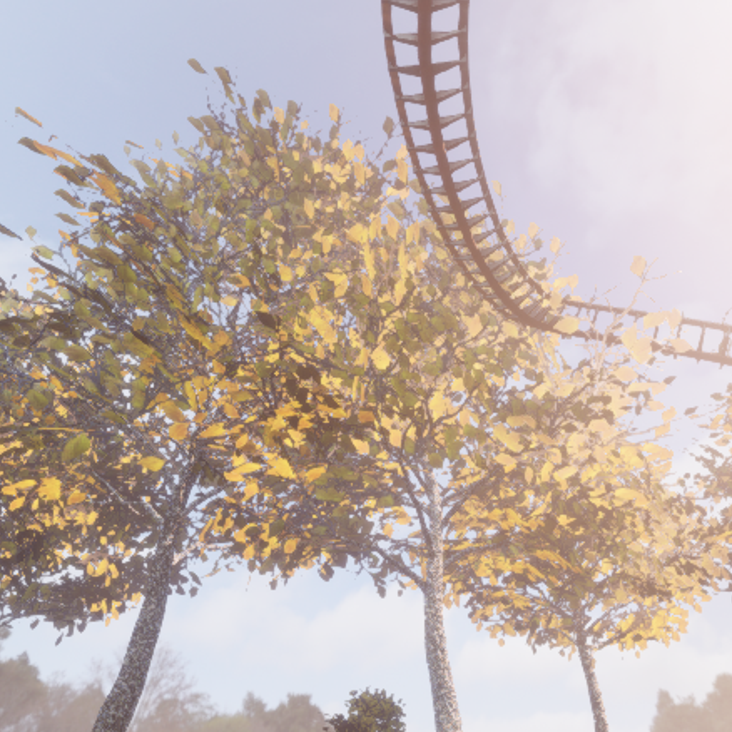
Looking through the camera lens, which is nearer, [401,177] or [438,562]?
[401,177]

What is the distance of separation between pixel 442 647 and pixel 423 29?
23.3 m

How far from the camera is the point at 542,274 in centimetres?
3012

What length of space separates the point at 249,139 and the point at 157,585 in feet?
81.3

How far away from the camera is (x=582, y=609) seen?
30316 millimetres

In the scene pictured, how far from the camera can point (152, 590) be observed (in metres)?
25.1

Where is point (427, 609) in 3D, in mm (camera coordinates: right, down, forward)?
(2822, 10897, 24781)

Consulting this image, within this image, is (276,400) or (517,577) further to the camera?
(517,577)

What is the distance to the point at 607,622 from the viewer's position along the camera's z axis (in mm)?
33221

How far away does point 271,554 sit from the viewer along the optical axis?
110ft

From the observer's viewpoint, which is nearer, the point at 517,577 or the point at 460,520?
the point at 517,577

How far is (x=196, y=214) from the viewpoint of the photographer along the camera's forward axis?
3075 cm

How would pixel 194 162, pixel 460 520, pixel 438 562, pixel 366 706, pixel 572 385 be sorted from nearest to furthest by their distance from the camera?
pixel 366 706 → pixel 572 385 → pixel 438 562 → pixel 194 162 → pixel 460 520

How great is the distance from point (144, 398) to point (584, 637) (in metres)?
25.2

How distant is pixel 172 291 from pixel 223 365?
471 cm

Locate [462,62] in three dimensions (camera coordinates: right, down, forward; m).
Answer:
(2.76, -8.67, 14.60)

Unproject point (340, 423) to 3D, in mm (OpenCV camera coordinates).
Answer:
(-1073, 2450, 23647)

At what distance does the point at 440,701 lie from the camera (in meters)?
22.3

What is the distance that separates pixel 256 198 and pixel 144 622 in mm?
22276

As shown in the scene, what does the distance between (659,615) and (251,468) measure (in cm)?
2507

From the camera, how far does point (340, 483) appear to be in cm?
2449

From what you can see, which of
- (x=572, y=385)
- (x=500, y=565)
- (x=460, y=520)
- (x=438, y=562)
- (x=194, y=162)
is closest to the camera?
(x=572, y=385)

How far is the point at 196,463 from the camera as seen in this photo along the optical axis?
26463 millimetres
